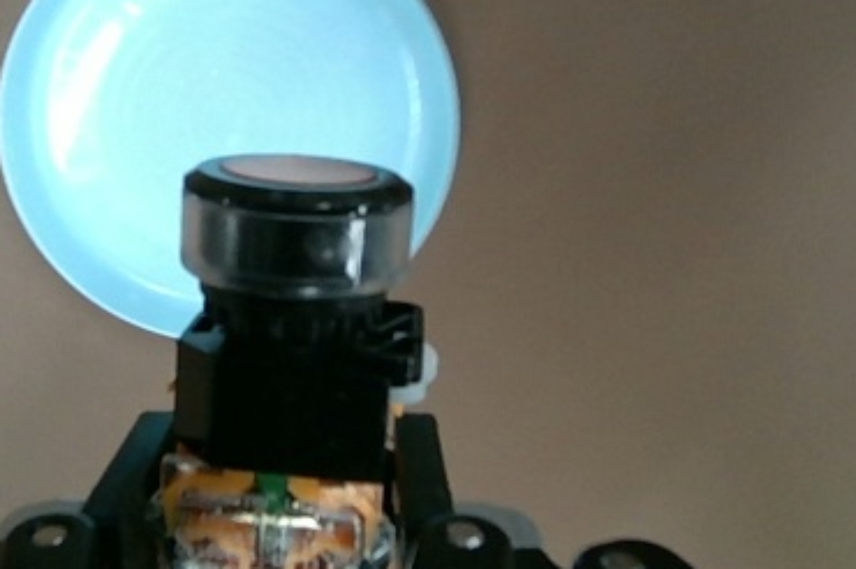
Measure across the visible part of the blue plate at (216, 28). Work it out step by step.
Actual span ≈ 18.4 cm
Edge pixels: (6, 178), (435, 24)
Span in the image = √((435 - 6)² + (178 - 24)²) = 456 px
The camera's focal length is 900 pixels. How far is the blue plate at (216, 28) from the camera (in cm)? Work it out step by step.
Distance = focal length · actual span / span in the image = 900 · 18.4 / 456 = 36.3 cm
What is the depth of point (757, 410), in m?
0.443
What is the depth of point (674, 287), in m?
0.422
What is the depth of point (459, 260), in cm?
40.7
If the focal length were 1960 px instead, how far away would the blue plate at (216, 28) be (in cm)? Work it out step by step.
Distance = focal length · actual span / span in the image = 1960 · 18.4 / 456 = 79.1 cm
